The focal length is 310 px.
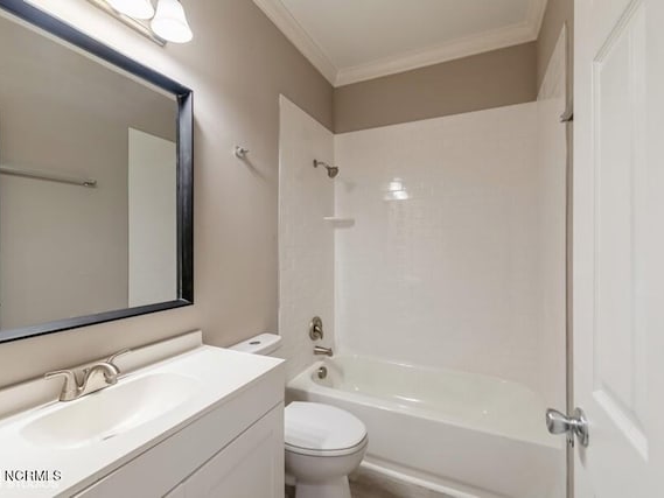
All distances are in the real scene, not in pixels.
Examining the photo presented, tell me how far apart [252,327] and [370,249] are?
3.74 ft

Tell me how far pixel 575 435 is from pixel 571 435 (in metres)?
0.02

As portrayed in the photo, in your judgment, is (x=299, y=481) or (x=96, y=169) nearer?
(x=96, y=169)

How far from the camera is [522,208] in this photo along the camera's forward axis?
1978 millimetres

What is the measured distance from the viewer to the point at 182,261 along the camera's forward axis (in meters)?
1.25

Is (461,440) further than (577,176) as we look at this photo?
Yes

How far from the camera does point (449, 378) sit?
2.16 meters

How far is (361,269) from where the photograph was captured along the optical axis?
8.01ft

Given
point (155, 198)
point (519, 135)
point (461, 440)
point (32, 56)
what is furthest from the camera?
point (519, 135)

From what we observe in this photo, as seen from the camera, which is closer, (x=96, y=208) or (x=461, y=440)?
(x=96, y=208)

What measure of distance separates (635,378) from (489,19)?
2131 millimetres

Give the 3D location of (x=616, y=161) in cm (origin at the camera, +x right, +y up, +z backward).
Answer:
(48, 15, -52)

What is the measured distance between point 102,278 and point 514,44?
8.40ft

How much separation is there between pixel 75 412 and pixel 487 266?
2.16 metres

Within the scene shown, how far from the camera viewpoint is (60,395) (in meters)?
0.84

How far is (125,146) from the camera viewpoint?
111 centimetres

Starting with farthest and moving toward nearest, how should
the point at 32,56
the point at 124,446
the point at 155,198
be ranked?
the point at 155,198 > the point at 32,56 > the point at 124,446

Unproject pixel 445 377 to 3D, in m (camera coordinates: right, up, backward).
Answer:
(0.80, -0.90, -2.17)

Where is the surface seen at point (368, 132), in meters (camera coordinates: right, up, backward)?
(0.28, 0.91, -2.42)

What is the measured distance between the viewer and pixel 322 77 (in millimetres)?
2323

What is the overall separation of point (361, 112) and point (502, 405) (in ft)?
7.57

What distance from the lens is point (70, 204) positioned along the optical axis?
96cm

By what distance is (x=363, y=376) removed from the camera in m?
2.38
